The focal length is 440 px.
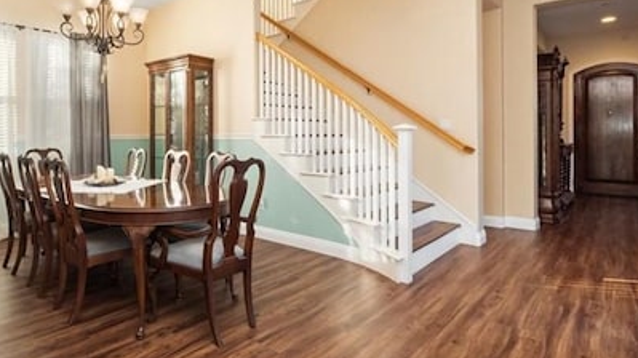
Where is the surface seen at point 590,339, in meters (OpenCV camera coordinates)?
(1.45, 0.86, 2.77)

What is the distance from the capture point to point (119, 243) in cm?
272

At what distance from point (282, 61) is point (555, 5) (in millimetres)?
3278

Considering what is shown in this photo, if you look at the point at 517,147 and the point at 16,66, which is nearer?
the point at 16,66

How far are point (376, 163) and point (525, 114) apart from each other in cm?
263

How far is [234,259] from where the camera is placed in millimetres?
2591

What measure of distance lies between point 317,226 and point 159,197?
1.88 m

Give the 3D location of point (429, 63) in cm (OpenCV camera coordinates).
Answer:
(117, -128, 497)

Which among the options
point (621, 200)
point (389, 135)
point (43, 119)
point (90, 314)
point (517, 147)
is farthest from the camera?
point (621, 200)

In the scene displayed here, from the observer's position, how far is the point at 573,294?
3477mm

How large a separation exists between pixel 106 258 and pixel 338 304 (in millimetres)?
1527

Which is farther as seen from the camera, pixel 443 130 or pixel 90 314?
pixel 443 130

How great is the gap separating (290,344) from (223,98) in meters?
3.36

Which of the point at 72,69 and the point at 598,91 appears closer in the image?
the point at 72,69

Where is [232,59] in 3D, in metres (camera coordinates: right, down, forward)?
(-1.02, -1.39, 4.96)

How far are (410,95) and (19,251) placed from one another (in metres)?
4.17

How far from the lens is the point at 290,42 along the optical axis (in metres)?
5.85

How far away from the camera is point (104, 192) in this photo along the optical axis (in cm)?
301

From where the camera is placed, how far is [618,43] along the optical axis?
8.14m

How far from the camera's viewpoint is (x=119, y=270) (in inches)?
135

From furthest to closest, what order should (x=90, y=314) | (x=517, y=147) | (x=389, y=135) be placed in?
(x=517, y=147) → (x=389, y=135) → (x=90, y=314)

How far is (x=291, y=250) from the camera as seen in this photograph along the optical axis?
173 inches

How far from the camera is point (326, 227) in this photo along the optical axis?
4.29 m
